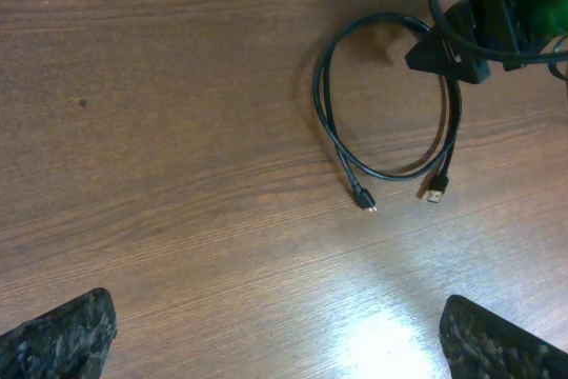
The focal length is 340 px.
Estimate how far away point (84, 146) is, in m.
0.263
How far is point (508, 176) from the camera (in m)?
0.405
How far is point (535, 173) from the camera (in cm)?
42.0
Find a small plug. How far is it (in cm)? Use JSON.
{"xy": [439, 182], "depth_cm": 36.8}
